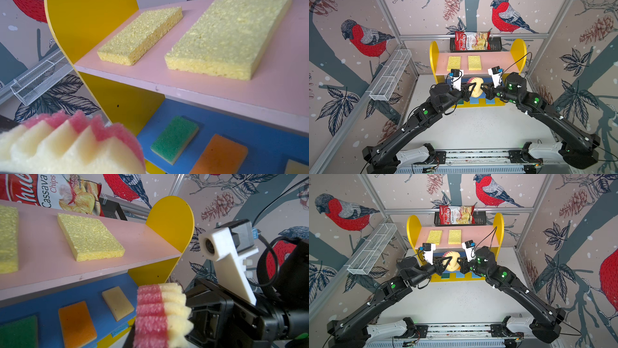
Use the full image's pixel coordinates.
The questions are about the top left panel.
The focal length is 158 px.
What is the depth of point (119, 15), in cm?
33.1
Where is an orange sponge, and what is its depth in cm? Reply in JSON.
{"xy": [218, 166], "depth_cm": 31.8}
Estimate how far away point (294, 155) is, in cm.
29.9
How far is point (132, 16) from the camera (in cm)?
34.6
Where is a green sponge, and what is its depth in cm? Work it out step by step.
Location: (174, 138)
Edges: (160, 157), (188, 120)
Span in the image = sqrt((188 - 160)^2 + (157 - 120)^2) = 46 px
Real span ≈ 11.9 cm
Depth = focal length * real span / span in the image = 158 * 11.9 / 46 = 40.9 cm
